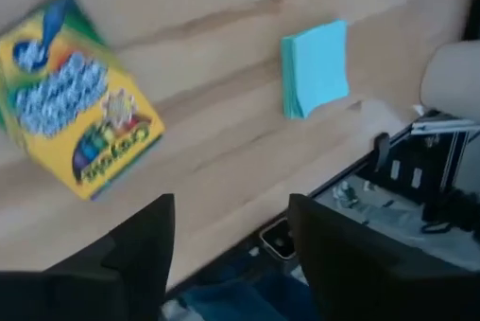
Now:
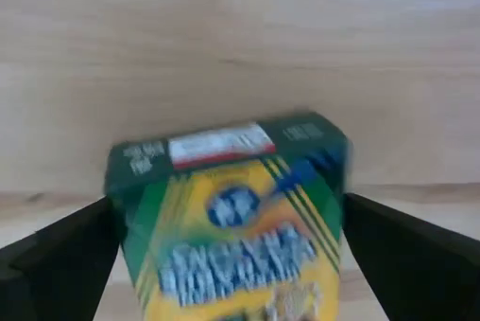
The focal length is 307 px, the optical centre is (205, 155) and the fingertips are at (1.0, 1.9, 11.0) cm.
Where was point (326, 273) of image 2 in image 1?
[124, 78]
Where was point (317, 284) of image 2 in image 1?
[125, 89]
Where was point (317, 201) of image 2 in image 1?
[83, 30]
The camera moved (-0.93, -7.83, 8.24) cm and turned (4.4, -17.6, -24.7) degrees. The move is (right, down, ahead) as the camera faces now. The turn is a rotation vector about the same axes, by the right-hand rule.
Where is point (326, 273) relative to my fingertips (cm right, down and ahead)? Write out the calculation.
Same point in image 1: (124, 78)
Lens distortion: small
Without the rotation = (124, 78) rotated by (-4.4, 17.6, 24.7) degrees = (251, 97)
Parallax in y = 97 - 273 = -176 px
Pixels from centre = 97 - 155 = -58 px
Depth = (focal length × move down - pixels from centre × move ahead) / parallax = (307 × (-7.83) - (-58) × 8.24) / (-176) = (-2403.81 - (-477.92)) / (-176) = -1925.89 / (-176) = 10.9 cm
Right of the camera = (x - centre x) × depth / focal length = (326 - 205) × 10.9 / 307 = 4.3 cm
Down from the camera = (y - centre y) × depth / focal length = (273 - 155) × 10.9 / 307 = 4.2 cm
From the fingertips = (right, down, depth) - fingertips = (4.3, 4.2, 10.9) - (1.0, 1.9, 11.0) = (3.3, 2.3, -0.1) cm
Would closing now pinch that exact spot? no
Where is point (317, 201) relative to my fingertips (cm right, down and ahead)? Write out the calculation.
Same point in image 1: (83, 30)
Lens distortion: small
Without the rotation = (83, 30) rotated by (-4.4, 17.6, 24.7) degrees = (235, 44)
Parallax in y = 44 - 201 = -157 px
Pixels from centre = 44 - 155 = -111 px
Depth = (focal length × move down - pixels from centre × move ahead) / parallax = (307 × (-7.83) - (-111) × 8.24) / (-157) = (-2403.81 - (-914.64)) / (-157) = -1489.17 / (-157) = 9.5 cm
Right of the camera = (x - centre x) × depth / focal length = (317 - 205) × 9.5 / 307 = 3.5 cm
Down from the camera = (y - centre y) × depth / focal length = (201 - 155) × 9.5 / 307 = 1.4 cm
From the fingertips = (right, down, depth) - fingertips = (3.5, 1.4, 9.5) - (1.0, 1.9, 11.0) = (2.5, -0.5, -1.5) cm
Would closing now pinch that exact spot? maybe
